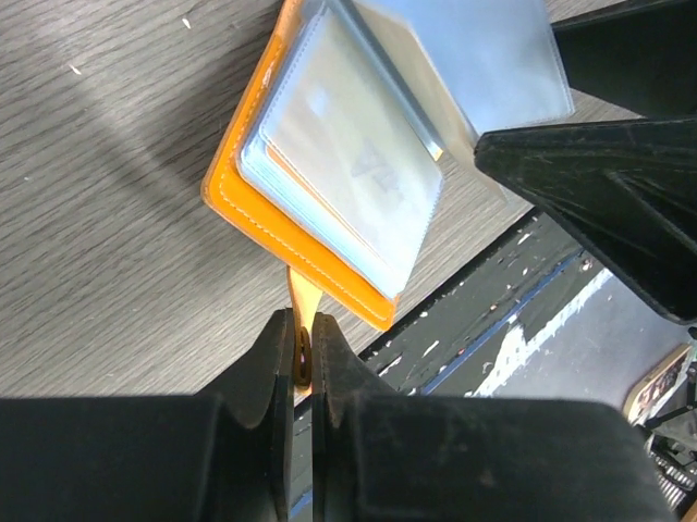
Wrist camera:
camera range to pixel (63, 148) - 126 millimeters.
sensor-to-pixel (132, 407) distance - 32 millimeters.
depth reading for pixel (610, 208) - 142 millimeters.
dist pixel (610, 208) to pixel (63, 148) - 158 millimeters.
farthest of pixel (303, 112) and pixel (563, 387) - Pixel (563, 387).
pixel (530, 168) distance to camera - 143 millimeters.
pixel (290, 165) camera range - 140 millimeters.
